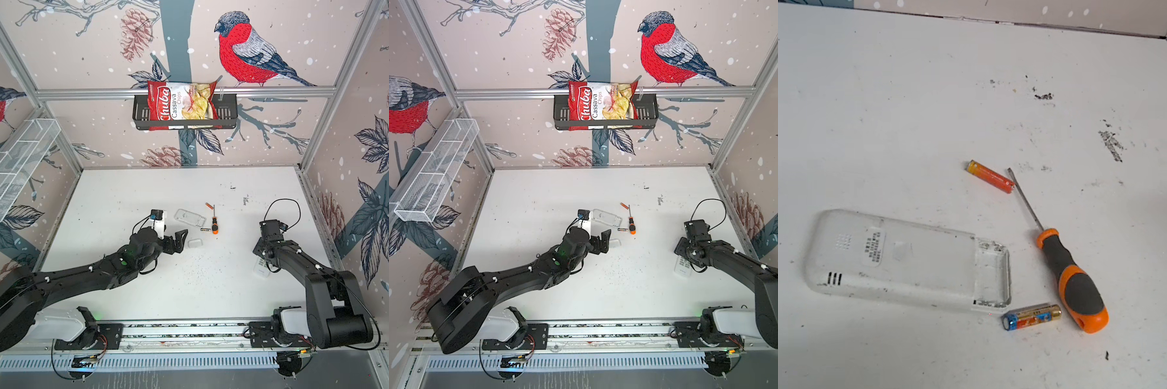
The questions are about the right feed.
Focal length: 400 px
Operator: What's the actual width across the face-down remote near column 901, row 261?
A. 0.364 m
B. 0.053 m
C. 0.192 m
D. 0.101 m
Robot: B.
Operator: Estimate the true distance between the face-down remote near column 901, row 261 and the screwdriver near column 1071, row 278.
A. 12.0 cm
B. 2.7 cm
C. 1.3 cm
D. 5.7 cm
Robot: A.
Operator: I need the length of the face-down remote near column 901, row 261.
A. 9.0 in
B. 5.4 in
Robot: B.
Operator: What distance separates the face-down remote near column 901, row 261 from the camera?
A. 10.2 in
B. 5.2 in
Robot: A.
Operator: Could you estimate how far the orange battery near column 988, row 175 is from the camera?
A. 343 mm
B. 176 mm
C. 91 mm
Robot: A.
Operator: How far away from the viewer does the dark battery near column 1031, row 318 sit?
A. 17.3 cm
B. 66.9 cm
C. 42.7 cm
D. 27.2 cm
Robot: D.
